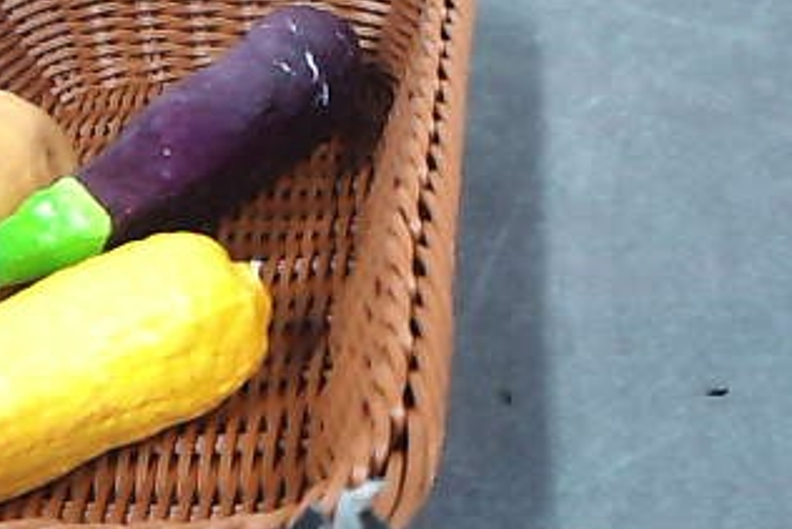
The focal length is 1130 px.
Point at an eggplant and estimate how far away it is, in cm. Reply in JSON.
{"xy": [271, 96], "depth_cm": 31.9}
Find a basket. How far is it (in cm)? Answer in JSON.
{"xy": [71, 13], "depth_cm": 41.0}
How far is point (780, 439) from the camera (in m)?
0.270
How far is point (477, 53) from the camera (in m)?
0.431
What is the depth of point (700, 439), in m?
0.273
